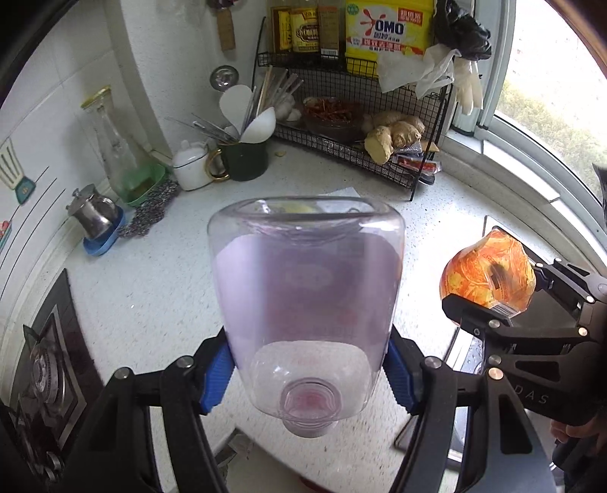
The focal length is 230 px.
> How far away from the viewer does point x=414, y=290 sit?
I'd estimate 0.275 meters.
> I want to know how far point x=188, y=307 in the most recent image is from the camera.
That's 0.277 meters.
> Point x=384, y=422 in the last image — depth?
Close to 0.192 meters.
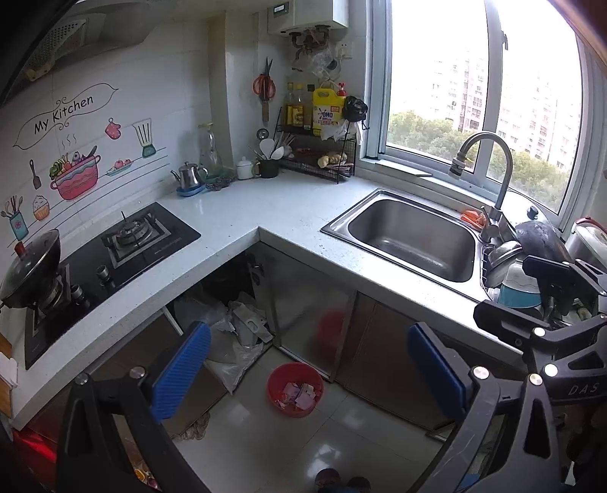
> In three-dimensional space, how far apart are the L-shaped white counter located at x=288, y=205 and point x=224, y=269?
Close to 0.371 meters.
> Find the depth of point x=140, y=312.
It's 0.415 meters away.
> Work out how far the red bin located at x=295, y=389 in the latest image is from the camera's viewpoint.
Estimated at 0.920 meters.
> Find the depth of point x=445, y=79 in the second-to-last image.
It's roughly 0.197 meters from the lens.
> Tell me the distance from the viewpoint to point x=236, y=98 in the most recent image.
It's about 0.780 meters away.
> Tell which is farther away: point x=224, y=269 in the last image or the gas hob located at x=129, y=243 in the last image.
Farther: point x=224, y=269 in the last image
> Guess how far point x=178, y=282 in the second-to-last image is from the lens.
0.298 meters or so.
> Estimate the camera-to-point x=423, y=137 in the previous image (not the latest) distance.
Maybe 0.370 meters.
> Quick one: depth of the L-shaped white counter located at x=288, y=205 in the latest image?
I'd estimate 0.744 meters.
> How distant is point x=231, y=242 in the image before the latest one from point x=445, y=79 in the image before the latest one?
They're about 0.330 meters apart.
